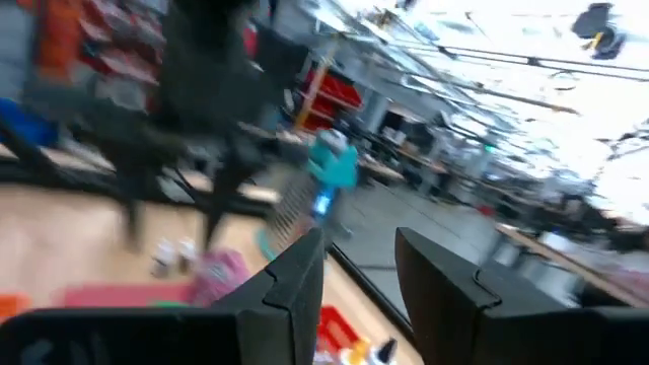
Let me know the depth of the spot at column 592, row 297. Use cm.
about 252.0 cm
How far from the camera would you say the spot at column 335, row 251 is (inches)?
about 27.8 in
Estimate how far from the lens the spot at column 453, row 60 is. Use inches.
about 178.3 in
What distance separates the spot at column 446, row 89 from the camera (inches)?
about 192.0 in
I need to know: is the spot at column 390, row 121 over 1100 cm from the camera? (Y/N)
N
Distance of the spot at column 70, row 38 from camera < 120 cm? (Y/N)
N
